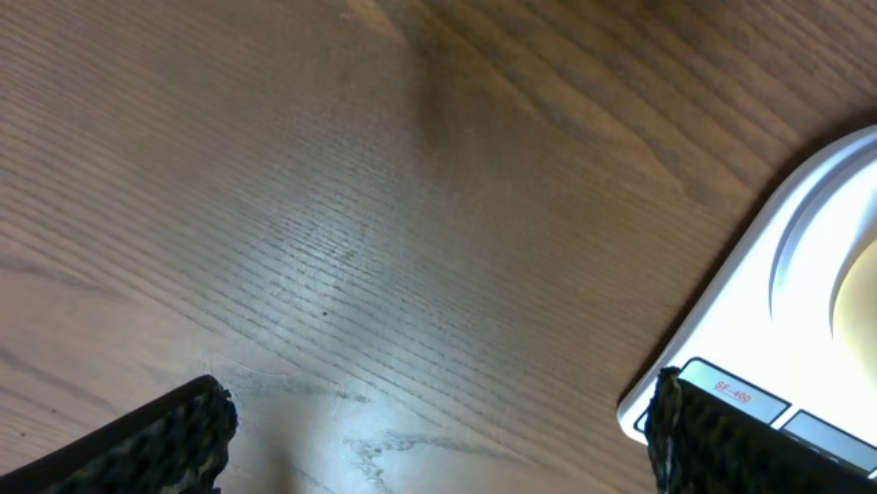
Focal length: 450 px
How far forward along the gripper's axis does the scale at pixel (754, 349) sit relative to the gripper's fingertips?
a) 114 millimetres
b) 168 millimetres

a)

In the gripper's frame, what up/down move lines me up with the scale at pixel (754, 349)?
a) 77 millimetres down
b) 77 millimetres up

a)

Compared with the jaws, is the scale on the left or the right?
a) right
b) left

a)

